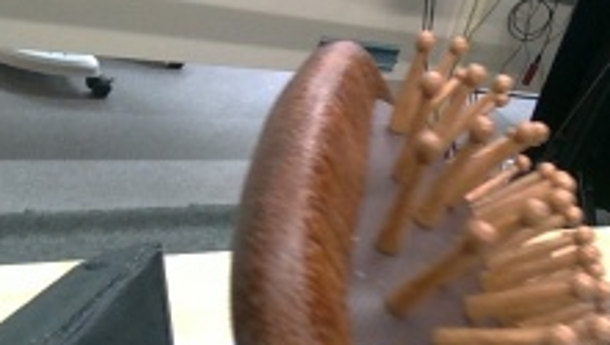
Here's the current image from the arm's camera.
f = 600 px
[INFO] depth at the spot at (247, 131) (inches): 72.4
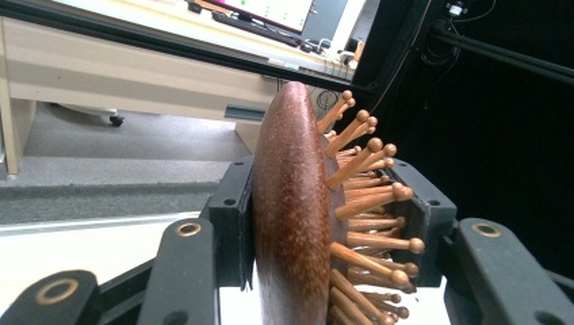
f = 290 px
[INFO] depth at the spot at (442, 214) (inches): 3.2
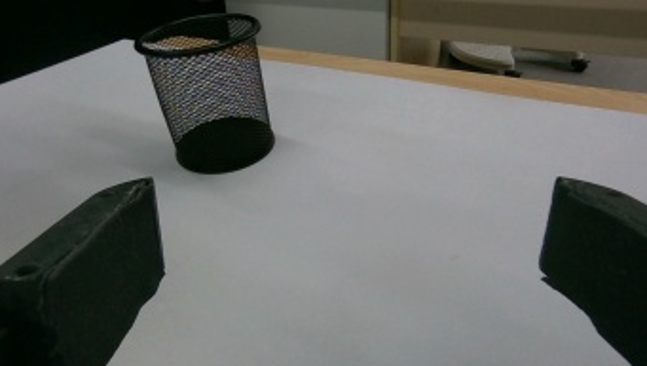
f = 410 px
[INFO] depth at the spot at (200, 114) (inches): 11.4
